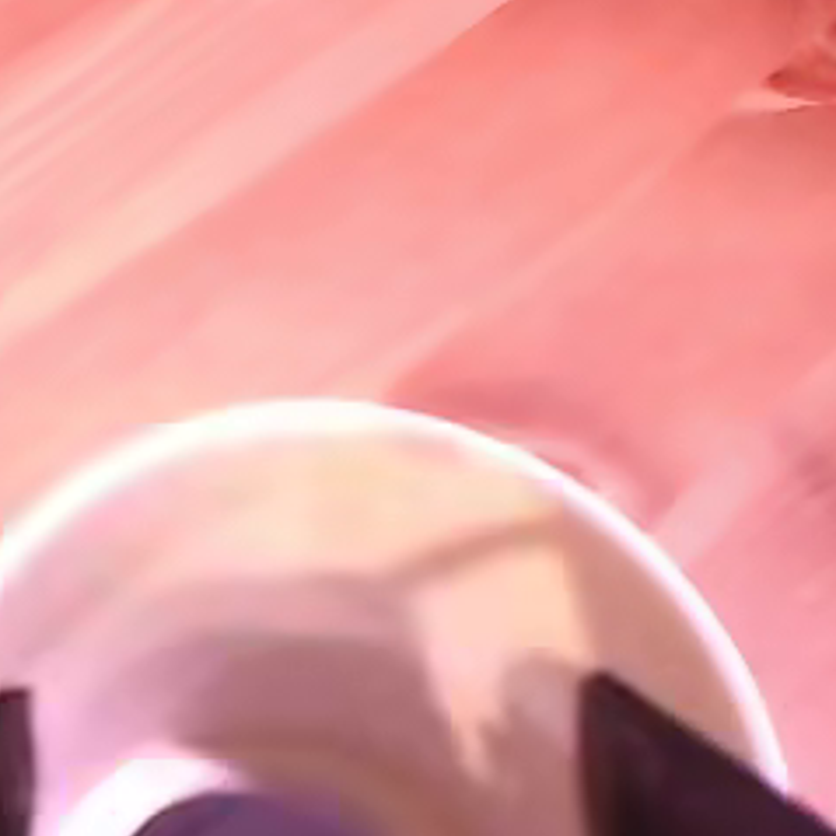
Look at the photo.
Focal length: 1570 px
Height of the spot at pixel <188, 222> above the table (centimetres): 0.0
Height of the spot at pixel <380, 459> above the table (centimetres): 7.4
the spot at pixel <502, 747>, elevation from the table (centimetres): 5.0
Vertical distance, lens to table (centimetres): 22.0
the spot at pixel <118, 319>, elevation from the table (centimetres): 0.0
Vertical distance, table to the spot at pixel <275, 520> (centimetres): 6.3
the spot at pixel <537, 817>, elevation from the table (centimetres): 5.1
